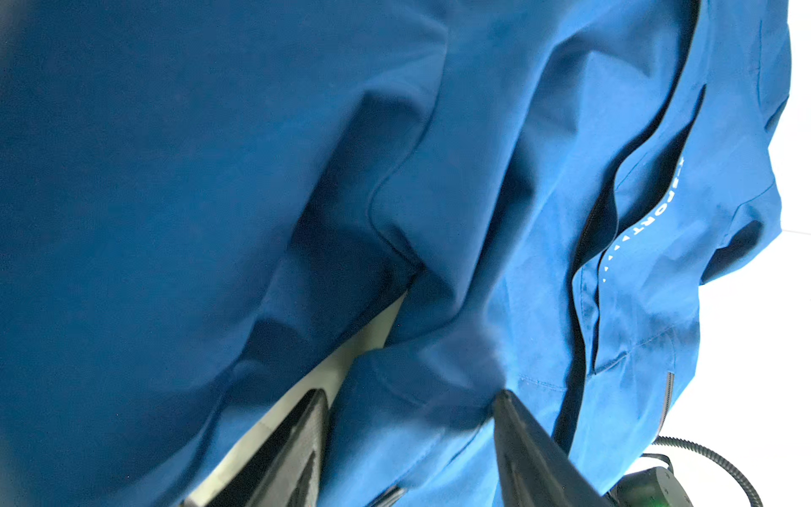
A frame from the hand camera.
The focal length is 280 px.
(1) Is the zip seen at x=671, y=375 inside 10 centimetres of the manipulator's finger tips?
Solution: No.
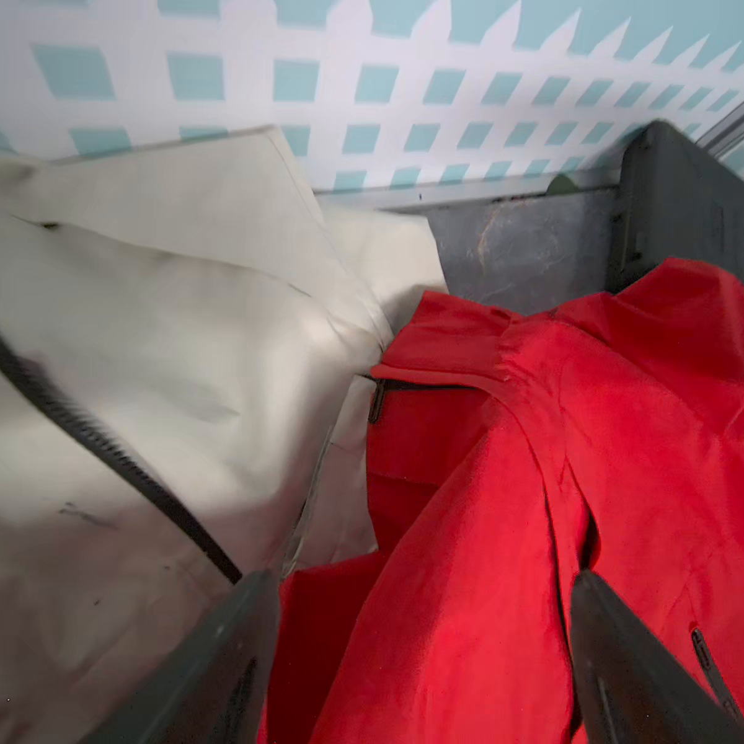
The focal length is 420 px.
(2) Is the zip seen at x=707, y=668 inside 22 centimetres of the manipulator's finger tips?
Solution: No.
